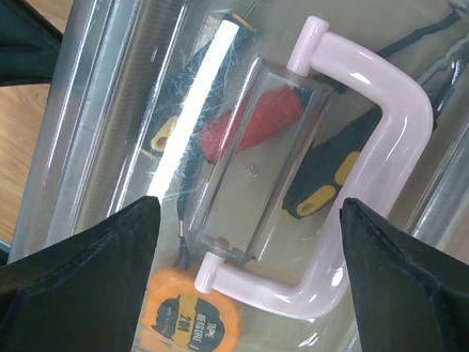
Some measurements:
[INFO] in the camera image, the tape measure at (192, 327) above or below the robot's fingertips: Below
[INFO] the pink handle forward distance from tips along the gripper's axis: 1.3 centimetres
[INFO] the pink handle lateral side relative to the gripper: Right
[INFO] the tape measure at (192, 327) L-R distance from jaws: Left: 3.6 centimetres
